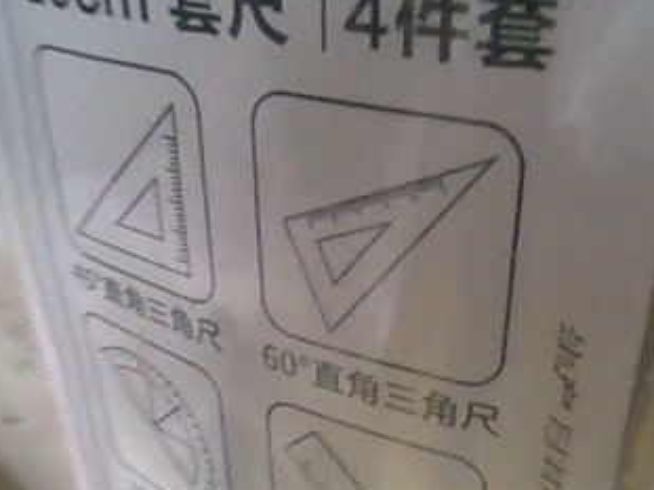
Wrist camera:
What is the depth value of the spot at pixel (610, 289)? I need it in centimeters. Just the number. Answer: 6.4
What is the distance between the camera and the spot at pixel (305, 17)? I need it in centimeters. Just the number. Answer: 6.5
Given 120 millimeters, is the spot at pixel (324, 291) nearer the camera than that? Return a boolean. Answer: True
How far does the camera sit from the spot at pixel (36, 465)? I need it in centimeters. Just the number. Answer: 13.7
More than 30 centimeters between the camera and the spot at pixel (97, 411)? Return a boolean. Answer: False
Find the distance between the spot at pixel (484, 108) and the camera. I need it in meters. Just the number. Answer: 0.061
